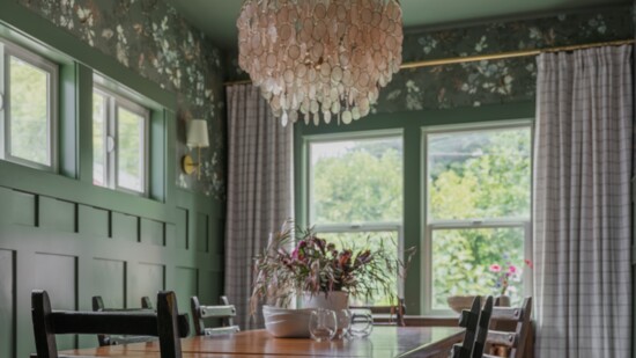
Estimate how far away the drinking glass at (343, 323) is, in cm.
308.2
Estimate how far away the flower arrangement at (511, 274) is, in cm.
572.3
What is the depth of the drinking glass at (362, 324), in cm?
313.7
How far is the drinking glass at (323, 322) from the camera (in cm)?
284.2
